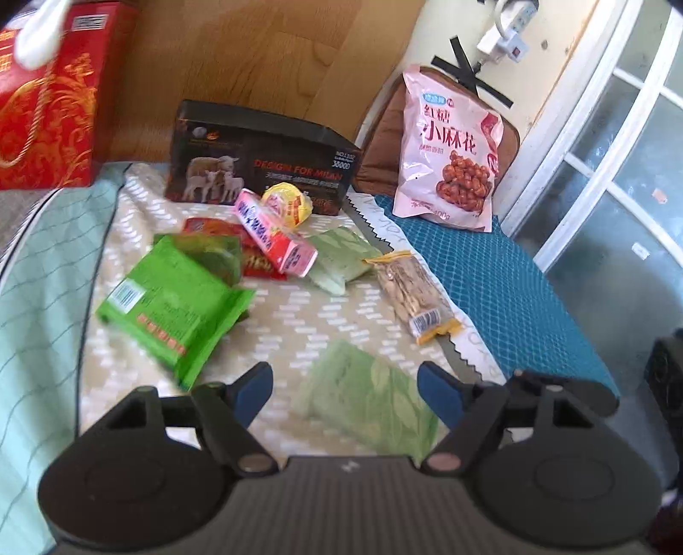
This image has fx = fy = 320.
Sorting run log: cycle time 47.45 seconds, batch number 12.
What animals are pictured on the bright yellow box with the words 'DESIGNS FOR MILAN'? The box with that kind of lettering is black, not bright yellow, and it shows sheep.
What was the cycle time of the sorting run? 47.45 seconds
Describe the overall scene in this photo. A dark gripper reaches over a patterned cloth scattered with colorful wrapped snack packets. Boxes and a snack bag stand towards the back, in front of a wooden panel and a pale wall. A window-like frame with glass panes is on the right.
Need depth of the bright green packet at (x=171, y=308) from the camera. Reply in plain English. Estimated at 15.6 cm.
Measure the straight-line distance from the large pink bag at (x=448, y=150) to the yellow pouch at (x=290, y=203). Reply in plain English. Around 26.0 cm, point to point.
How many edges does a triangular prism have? Nine edges
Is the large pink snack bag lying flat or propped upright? The large pink snack bag is propped upright.
